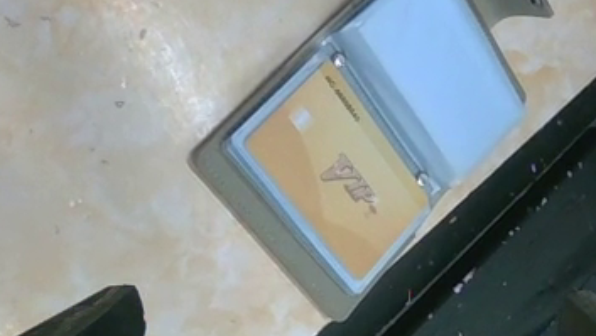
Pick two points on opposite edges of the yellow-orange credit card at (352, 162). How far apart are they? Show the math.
True size ≈ 5.4 cm
Edges: (296, 209), (385, 136)
Size in pixels = √((385 − 296)² + (209 − 136)²) = 115 px
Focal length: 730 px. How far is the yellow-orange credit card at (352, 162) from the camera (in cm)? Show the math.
Distance from the camera = focal length × true size / size in pixels = 730 × 5.4 / 115 = 34.3 cm
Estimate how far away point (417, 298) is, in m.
0.37
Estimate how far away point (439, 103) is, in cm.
34.4
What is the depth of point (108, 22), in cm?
27.3
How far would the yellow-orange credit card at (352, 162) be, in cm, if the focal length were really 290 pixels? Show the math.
Distance from the camera = focal length × true size / size in pixels = 290 × 5.4 / 115 = 13.6 cm
